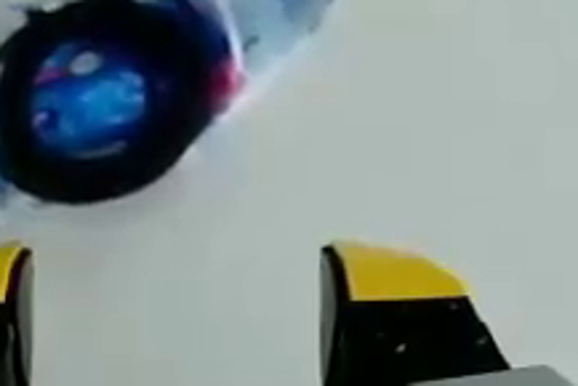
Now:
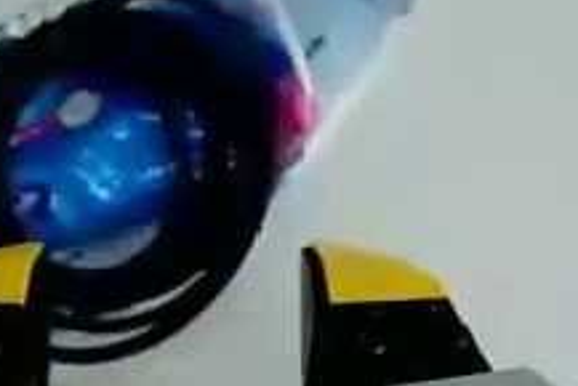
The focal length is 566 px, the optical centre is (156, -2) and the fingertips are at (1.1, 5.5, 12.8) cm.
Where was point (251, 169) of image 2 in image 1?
[194, 113]
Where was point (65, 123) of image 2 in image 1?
[74, 72]
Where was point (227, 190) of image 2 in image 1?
[175, 124]
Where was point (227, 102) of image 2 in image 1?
[186, 70]
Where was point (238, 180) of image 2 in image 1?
[184, 119]
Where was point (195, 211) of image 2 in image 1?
[152, 135]
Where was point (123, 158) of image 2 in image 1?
[112, 98]
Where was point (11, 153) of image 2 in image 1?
[35, 87]
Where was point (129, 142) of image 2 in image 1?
[116, 88]
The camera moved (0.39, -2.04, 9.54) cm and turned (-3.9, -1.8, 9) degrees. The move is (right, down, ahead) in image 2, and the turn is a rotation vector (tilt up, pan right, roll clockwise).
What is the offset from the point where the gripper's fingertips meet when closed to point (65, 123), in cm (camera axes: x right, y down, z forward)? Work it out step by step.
Same point in image 1: (74, 72)
Lens distortion: small
With the camera's turn undone = (74, 72) rotated by (3.9, 1.8, -9) degrees = (102, 43)
Shift in y = 43 - 123 = -80 px
Pixels from centre = 43 - (-2) = 45 px
Depth = (focal length × move down - pixels from centre × move ahead) / shift = (566 × (-2.04) - 45 × 9.54) / (-80) = (-1154.64 - 429.3) / (-80) = -1583.94 / (-80) = 19.8 cm
Right of the camera ≈ -3.3 cm
Down from the camera ≈ 4.5 cm
From the fingertips = (right, down, depth) - fingertips = (-3.3, 4.5, 19.8) - (1.1, 5.5, 12.8) = (-4.4, -1.0, 7.0) cm
Between the fingers? no
